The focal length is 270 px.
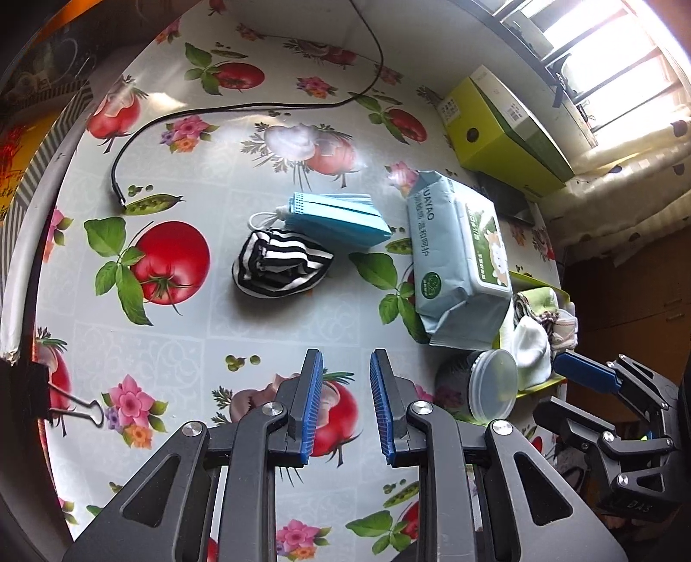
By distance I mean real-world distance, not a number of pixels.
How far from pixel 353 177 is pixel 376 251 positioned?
0.08 m

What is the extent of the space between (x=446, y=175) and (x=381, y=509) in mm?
410

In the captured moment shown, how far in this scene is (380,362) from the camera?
0.11 m

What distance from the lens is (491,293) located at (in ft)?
0.69

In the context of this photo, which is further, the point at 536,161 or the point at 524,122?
the point at 536,161

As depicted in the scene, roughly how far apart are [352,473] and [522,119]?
45.3cm

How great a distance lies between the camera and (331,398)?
0.654 ft

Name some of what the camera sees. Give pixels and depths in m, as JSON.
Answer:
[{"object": "blue masks", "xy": [334, 220], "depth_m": 0.196}, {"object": "worktop", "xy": [267, 328], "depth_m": 0.193}, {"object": "striped sock", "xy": [278, 270], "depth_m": 0.181}]

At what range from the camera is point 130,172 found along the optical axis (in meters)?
0.16

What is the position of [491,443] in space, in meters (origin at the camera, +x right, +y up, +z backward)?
(0.044, -0.046, -0.060)

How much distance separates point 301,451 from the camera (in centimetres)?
6.7

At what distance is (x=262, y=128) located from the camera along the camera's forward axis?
0.748 ft

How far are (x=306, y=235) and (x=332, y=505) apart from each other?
0.23 meters

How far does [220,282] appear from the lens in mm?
185

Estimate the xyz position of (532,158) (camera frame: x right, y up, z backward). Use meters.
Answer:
(0.307, 0.214, -0.312)

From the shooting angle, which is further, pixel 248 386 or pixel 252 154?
pixel 252 154

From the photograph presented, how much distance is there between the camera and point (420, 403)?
0.08 m

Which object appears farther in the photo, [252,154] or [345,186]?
[345,186]
